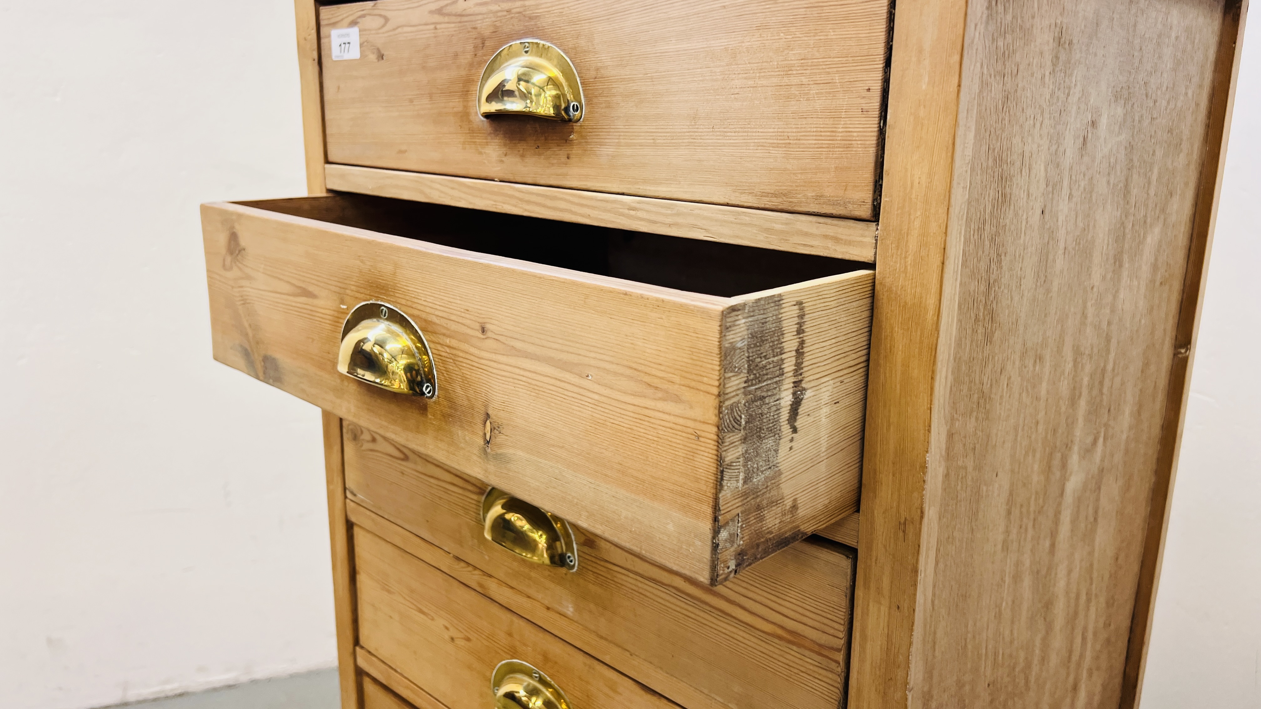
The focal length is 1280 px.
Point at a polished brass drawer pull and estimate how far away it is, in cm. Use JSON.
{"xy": [386, 351], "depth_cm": 89.7}
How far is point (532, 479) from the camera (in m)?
0.820
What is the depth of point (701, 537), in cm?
72.0
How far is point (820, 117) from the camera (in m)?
0.799
